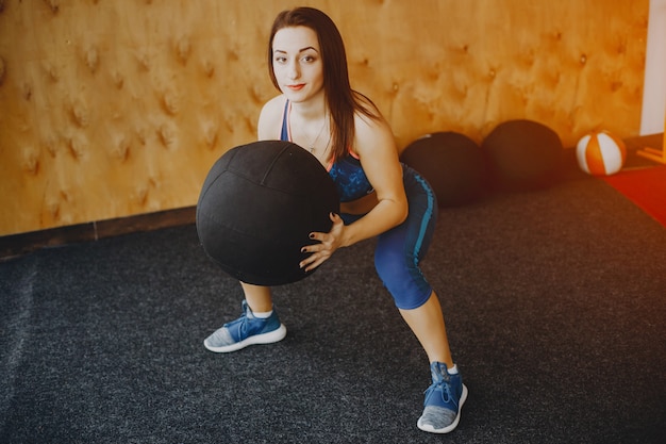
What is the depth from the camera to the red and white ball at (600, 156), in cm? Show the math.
Edges: (575, 152), (626, 152)
Real size across the line of sight ≈ 26.7 cm
Size in the image = 626 − 575 = 51 px
Focal length ≈ 680 px
Depth = focal length × real size ÷ size in the image = 680 × 26.7 ÷ 51 = 356.0 cm
